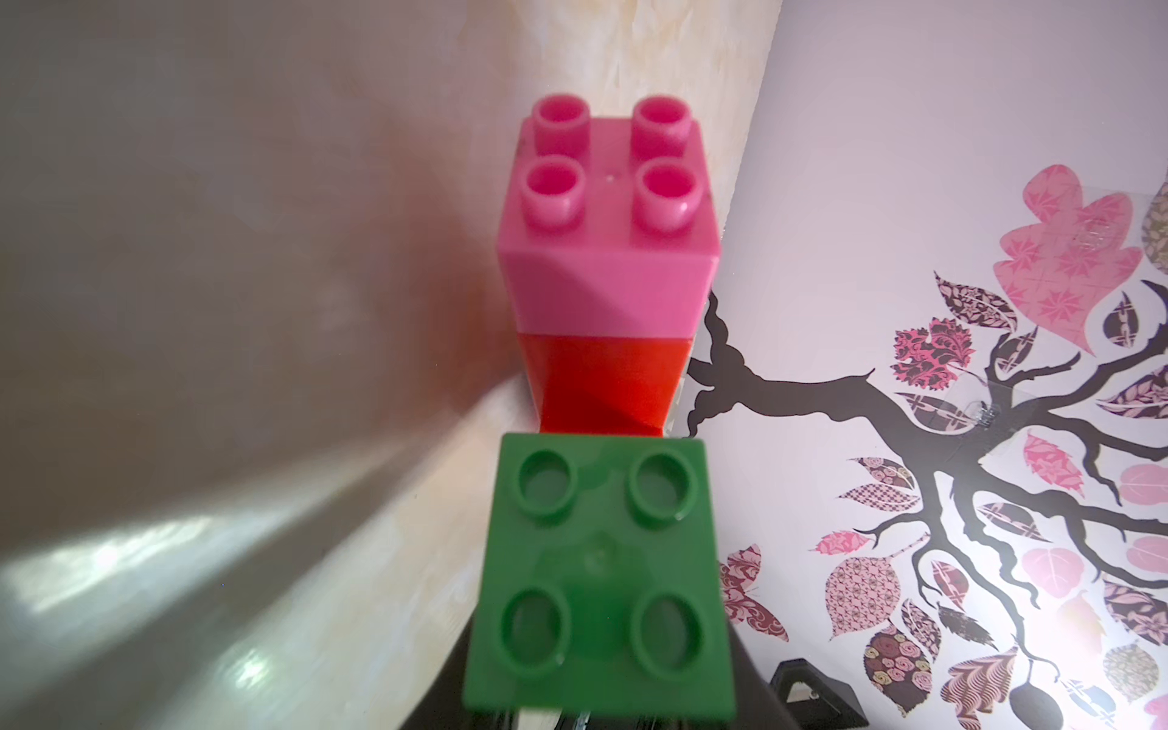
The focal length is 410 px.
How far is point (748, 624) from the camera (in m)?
0.710
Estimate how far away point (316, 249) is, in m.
0.062
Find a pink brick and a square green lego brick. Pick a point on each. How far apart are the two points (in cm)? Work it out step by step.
Pink brick: at (610, 252), depth ≈ 6.0 cm
Square green lego brick: at (598, 634), depth ≈ 5.5 cm
Gap across the image ≈ 5.0 cm
Depth gap = 6.0 − 5.5 = 0.5 cm
Straight-line distance = √(gap across the image² + depth gap²) = √(5.0² + 0.5²) = 5.0 cm
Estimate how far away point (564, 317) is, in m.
0.071
